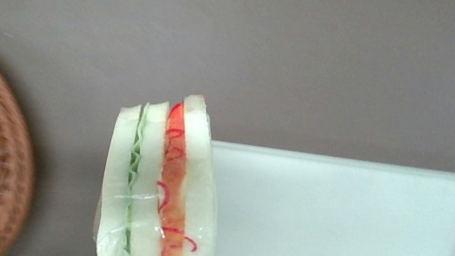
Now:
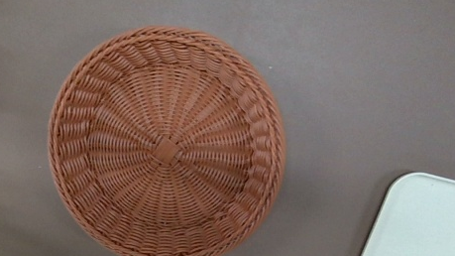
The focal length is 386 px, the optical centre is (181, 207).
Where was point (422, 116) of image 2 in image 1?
[195, 77]
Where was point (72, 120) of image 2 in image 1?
out of view
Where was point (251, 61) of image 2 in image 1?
out of view
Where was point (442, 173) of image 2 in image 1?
[232, 140]
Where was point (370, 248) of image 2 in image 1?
hidden
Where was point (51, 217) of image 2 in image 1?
out of view
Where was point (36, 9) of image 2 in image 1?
out of view
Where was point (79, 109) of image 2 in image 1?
out of view
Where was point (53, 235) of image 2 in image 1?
out of view
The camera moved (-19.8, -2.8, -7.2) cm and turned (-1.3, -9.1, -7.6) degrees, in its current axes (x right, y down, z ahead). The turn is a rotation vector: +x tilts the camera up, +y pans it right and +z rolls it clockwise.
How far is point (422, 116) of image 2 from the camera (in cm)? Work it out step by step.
In image 1: (195, 77)
Lens distortion: small
With the camera's turn undone = (195, 77) rotated by (1.3, 9.1, 7.6) degrees = (276, 71)
Parallax in x = 276 − 422 = -146 px
Pixels from centre = 276 − 181 = 95 px
Depth = (focal length × move right − pixels from centre × move ahead) ÷ parallax = (386 × (-19.8) − 95 × (-7.2)) ÷ (-146) = (-7642.8 − (-684)) ÷ (-146) = -6958.8 ÷ (-146) = 47.7 cm
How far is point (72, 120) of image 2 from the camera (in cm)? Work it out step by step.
In image 1: out of view, so can't triangulate
Depth by eye ≈ 49.0 cm
